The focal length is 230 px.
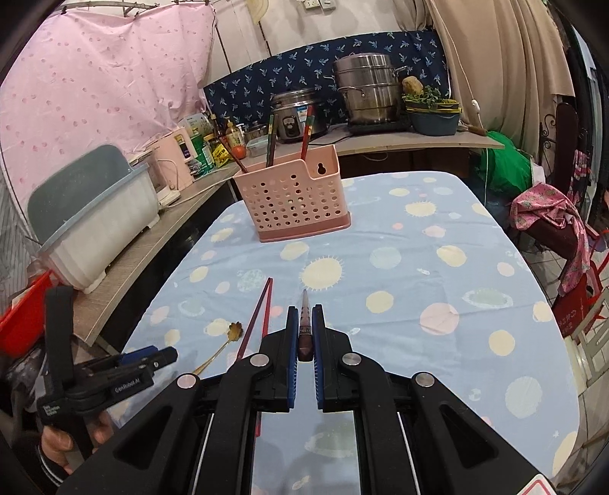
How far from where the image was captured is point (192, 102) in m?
1.07

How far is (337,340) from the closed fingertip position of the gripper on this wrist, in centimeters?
4.4

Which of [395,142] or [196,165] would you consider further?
[196,165]

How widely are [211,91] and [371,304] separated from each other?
1.53 metres

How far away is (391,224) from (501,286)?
221 millimetres

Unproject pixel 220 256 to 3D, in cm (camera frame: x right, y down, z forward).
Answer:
(-17.7, 0.0, 47.0)

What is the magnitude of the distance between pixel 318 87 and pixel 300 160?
1.06 meters

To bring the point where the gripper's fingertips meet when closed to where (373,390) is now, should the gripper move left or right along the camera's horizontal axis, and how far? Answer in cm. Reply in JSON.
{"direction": "right", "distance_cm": 1.8}

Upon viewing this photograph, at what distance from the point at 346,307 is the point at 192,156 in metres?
0.86

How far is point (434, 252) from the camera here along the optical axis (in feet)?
1.03

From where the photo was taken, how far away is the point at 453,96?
2.706ft

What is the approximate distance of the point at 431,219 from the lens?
37.7cm

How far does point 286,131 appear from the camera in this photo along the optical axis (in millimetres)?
1001

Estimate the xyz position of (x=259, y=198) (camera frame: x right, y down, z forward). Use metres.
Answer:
(-0.085, -0.104, 0.415)

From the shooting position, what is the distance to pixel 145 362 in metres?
0.17

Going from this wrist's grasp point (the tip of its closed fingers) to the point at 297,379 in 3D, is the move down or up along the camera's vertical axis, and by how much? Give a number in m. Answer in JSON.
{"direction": "down", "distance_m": 0.096}

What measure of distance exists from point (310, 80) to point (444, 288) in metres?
1.28

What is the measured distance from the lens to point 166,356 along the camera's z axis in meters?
0.20

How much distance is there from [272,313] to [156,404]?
0.891ft

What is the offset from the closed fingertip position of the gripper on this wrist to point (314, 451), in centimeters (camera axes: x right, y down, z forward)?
(0.6, 14.3, 3.2)

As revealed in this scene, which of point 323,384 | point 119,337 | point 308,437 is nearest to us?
point 323,384

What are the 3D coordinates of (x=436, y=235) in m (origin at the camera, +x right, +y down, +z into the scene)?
(0.211, -0.032, 0.340)

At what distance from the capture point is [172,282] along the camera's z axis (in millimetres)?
443

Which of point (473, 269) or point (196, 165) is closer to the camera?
point (473, 269)

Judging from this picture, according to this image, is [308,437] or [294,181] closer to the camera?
[308,437]

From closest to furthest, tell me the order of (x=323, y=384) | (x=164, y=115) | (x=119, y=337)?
(x=323, y=384) → (x=119, y=337) → (x=164, y=115)

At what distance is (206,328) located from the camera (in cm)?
32.2
